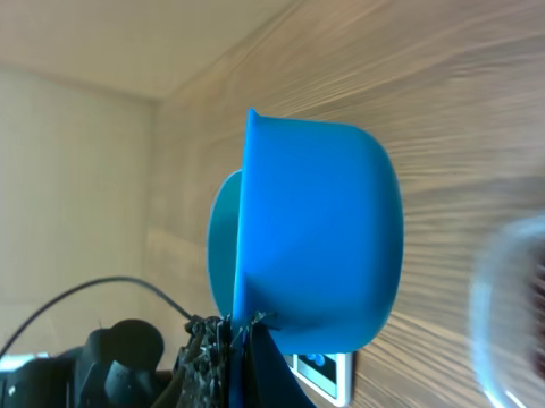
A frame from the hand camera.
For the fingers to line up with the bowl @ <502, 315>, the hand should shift 14 cm to the right.
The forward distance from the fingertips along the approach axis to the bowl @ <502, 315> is 8 cm.
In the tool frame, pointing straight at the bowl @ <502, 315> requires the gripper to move down.
